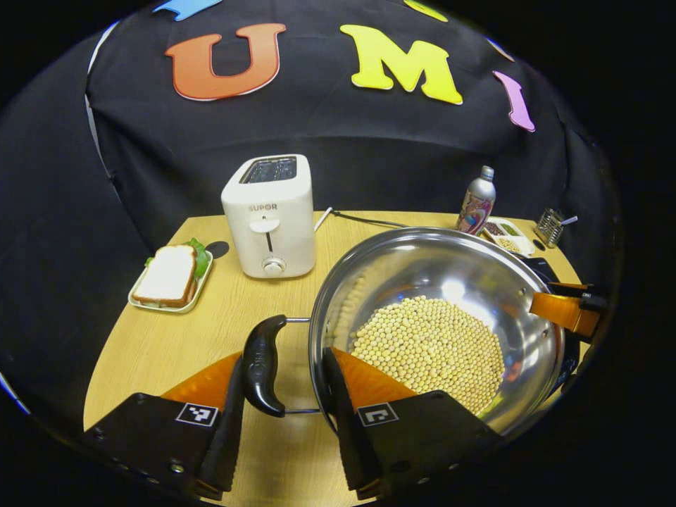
I'd like the distance from the camera to the point at <384, 349>.

About 19.5 cm.

Camera distance of the steel pot at <436, 282>?

About 24.9 cm.

Which is further off, the point at <263, 136> or the point at <271, 245>?

The point at <263, 136>.

Is the point at <370, 235> in front of the point at <378, 253>, as seen from the camera? Reply YES or NO.

NO.

